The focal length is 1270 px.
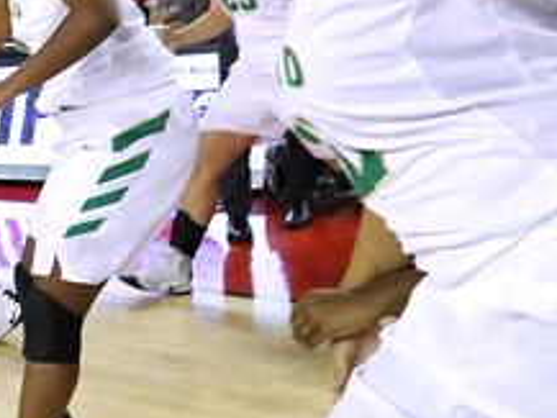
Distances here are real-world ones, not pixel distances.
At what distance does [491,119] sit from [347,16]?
7.4 inches

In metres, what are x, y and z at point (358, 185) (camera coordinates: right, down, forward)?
(0.10, -0.03, 1.56)

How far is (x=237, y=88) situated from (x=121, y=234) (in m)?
1.87

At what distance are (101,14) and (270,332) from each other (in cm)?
184

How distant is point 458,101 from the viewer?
1359 mm

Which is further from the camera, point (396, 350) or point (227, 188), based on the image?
point (227, 188)

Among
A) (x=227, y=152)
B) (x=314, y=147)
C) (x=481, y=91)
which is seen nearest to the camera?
(x=481, y=91)

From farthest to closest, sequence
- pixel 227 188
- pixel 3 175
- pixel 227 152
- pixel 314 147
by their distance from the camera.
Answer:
pixel 3 175 → pixel 227 188 → pixel 227 152 → pixel 314 147

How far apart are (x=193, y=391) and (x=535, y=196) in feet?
9.44

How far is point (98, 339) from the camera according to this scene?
4792 mm

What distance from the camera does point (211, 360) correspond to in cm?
443

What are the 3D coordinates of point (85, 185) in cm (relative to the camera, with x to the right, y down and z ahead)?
(-50, -6, 326)

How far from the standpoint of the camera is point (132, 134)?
333 centimetres

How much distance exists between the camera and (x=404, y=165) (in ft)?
4.74

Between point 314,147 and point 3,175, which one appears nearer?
point 314,147

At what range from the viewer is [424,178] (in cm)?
143

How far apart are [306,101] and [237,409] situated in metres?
2.57

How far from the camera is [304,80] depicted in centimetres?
143

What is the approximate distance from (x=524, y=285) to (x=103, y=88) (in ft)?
7.11

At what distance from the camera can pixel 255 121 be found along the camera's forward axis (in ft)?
16.5

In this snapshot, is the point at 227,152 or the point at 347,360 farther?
the point at 227,152

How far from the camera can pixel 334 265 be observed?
5.55 metres

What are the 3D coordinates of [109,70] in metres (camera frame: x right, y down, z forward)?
(-0.46, -0.37, 3.39)
